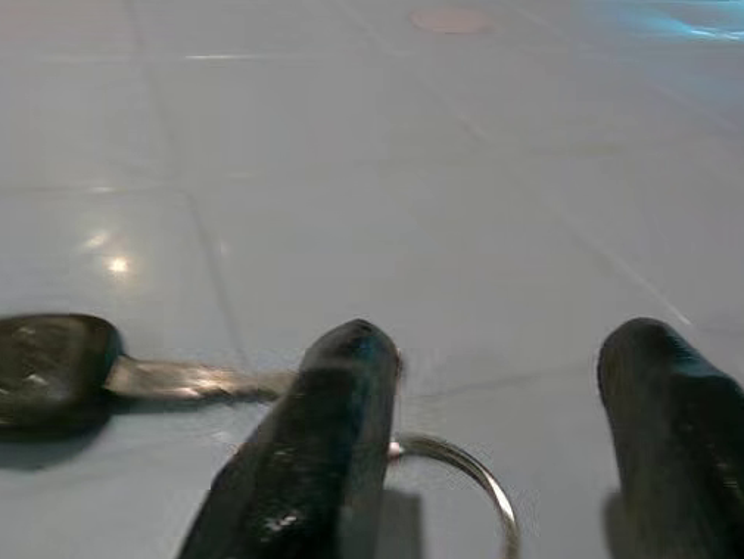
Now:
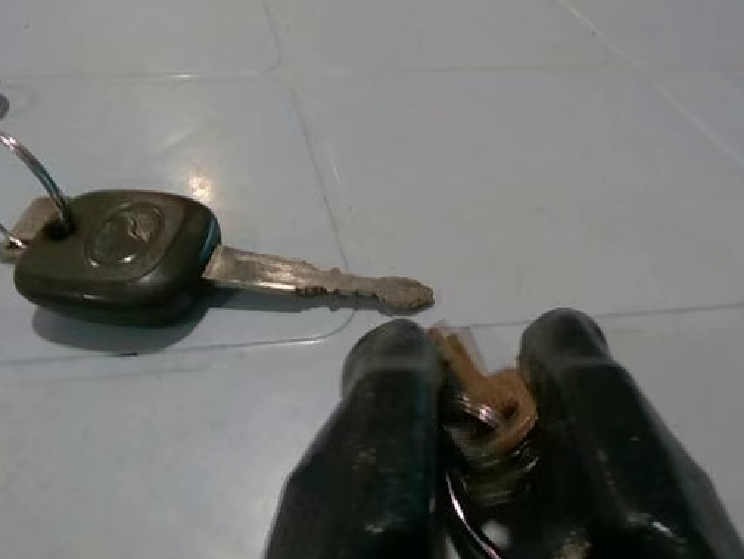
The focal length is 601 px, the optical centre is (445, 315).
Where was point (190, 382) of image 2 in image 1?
[96, 488]
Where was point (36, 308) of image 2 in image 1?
out of view
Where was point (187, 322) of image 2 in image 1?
[92, 432]
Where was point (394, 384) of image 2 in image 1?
on the gripper
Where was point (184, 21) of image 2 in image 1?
[85, 133]
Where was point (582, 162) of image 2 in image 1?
[455, 249]
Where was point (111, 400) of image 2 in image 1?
[18, 514]
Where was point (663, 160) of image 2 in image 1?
[526, 241]
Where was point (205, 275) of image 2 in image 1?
[106, 386]
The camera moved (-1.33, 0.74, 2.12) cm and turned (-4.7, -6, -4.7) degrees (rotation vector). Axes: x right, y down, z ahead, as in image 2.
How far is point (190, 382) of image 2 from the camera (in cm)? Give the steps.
In image 1: (96, 488)
Lens distortion: small
With the camera's turn undone = (96, 488) rotated by (4.7, 6, 4.7) degrees = (171, 404)
Disparity in y = 404 - 382 = 22 px
Pixels from centre = 404 - 315 = 89 px
Depth = (focal length * move down - pixels from centre * move ahead) / disparity = (601 * 0.74 - 89 * 2.12) / 22 = (444.74 - 188.68) / 22 = 256.06 / 22 = 11.6 cm
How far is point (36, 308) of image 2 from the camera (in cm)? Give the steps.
In image 1: out of view, so can't triangulate
Depth by eye ~ 12.5 cm
